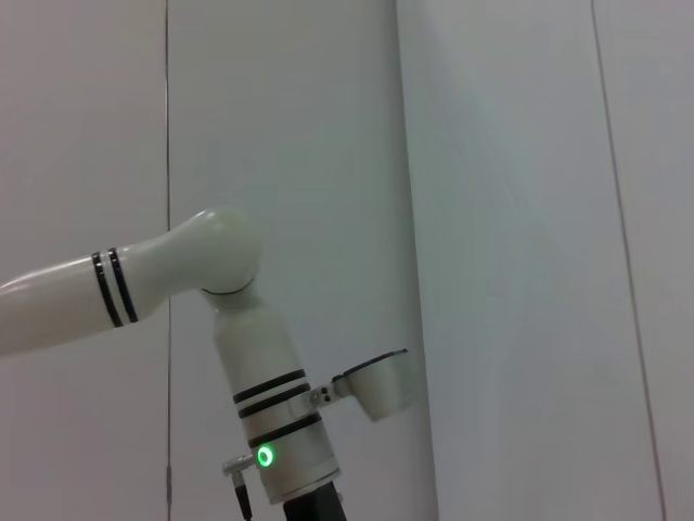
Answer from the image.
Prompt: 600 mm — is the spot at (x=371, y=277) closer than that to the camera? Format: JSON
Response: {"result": false}

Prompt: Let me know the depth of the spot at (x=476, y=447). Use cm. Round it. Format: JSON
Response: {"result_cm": 90}

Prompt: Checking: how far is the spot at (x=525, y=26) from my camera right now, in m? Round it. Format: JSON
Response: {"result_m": 0.77}

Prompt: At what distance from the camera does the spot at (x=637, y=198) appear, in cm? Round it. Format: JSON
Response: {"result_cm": 63}

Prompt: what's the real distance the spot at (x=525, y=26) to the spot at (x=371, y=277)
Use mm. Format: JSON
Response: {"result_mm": 419}

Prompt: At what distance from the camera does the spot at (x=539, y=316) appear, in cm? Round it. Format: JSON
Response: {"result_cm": 77}

